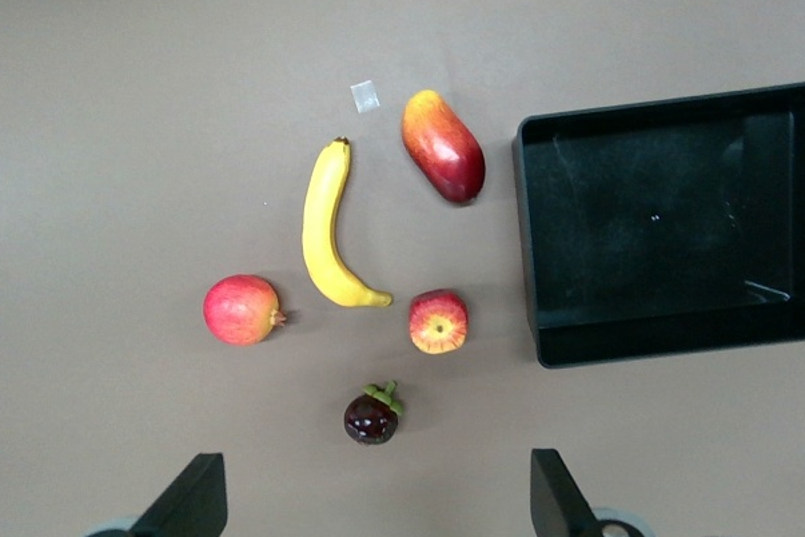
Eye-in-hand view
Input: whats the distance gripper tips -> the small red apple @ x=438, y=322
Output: Approx. 0.375 metres
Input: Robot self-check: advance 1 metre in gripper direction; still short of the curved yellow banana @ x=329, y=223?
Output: No
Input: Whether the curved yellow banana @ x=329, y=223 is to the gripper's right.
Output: No
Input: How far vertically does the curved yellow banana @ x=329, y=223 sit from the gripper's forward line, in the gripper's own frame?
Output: 0.075 metres up
